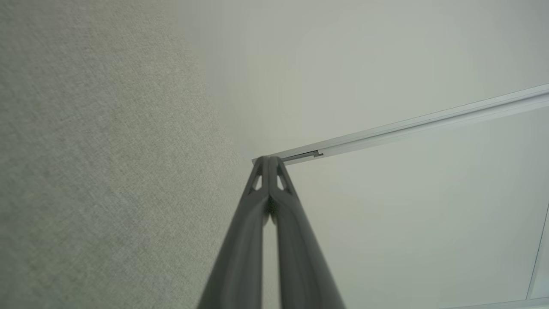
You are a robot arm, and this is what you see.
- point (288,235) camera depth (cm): 6.5
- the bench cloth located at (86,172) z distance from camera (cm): 14.1
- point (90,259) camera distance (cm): 13.1
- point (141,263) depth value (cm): 16.2
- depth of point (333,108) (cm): 60.3
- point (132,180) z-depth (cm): 17.3
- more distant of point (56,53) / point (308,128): point (308,128)
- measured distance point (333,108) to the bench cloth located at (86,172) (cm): 56.5
